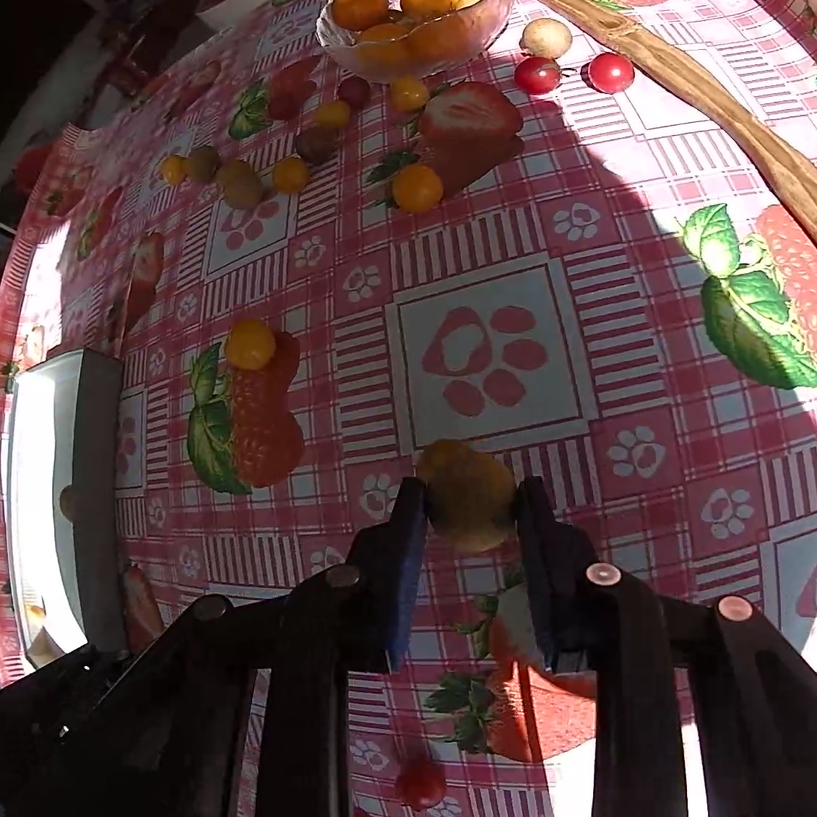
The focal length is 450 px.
narrower than 0.04 m, the yellow tomato at (470, 502)?
(A) Yes
(B) No
(A) Yes
Which is the far one, the yellow tomato at (470, 502) or the long wooden stick at (755, 140)?
(A) the yellow tomato
(B) the long wooden stick
(B) the long wooden stick
